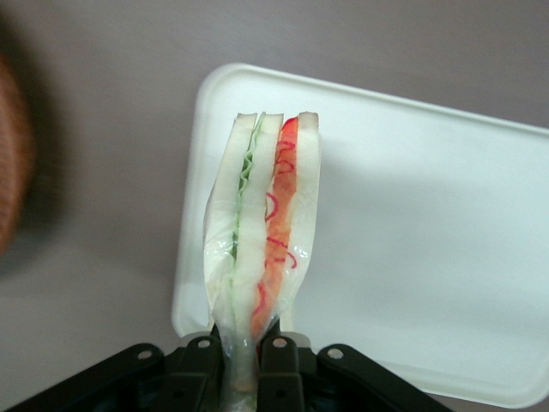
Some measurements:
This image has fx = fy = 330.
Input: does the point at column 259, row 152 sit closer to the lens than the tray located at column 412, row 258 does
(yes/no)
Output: yes
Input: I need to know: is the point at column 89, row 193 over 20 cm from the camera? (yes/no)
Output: yes
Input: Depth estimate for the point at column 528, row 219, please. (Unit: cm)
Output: About 28.8 cm from the camera.
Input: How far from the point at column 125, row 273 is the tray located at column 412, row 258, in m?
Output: I get 0.272 m.
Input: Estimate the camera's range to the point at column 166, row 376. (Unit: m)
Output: It's about 0.094 m away.
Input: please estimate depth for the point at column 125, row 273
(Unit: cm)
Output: Close to 32.3 cm.
